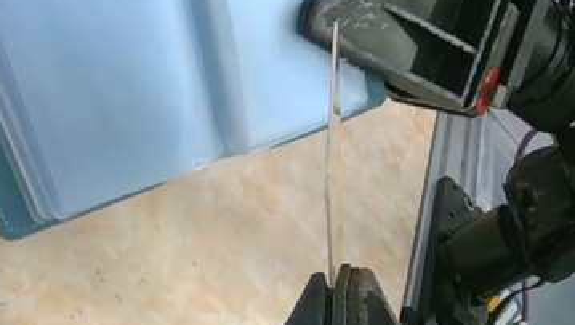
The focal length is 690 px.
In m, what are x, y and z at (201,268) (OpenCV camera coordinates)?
(-0.047, 0.058, 0.382)

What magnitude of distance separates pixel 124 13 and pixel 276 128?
0.069 m

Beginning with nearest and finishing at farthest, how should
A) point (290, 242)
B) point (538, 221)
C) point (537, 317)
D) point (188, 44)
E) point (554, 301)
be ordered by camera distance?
1. point (188, 44)
2. point (290, 242)
3. point (538, 221)
4. point (537, 317)
5. point (554, 301)

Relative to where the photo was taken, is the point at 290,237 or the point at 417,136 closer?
the point at 290,237

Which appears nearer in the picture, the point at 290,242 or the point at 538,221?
the point at 290,242

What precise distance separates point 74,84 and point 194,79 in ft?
0.132

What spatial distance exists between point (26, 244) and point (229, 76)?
0.452ft

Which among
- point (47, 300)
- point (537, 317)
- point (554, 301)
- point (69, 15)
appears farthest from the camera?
point (554, 301)

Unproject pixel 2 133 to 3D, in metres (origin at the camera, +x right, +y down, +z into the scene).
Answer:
(-0.084, -0.008, 0.212)

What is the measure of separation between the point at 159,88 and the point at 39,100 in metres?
0.038

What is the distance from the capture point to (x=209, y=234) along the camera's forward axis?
39.9 cm

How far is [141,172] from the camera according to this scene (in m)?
0.240

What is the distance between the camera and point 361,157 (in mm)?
564

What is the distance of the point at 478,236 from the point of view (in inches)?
21.09

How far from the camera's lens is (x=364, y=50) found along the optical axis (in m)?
0.265

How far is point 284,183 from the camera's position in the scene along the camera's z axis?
47.2cm

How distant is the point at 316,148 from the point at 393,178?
3.75 inches

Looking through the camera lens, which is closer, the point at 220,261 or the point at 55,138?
the point at 55,138

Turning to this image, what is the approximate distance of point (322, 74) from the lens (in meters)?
0.266

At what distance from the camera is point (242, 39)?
24.2 cm

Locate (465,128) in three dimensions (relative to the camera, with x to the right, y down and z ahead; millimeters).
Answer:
(193, -36, 740)

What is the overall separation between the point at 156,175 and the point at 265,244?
194 millimetres

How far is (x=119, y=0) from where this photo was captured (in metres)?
0.217
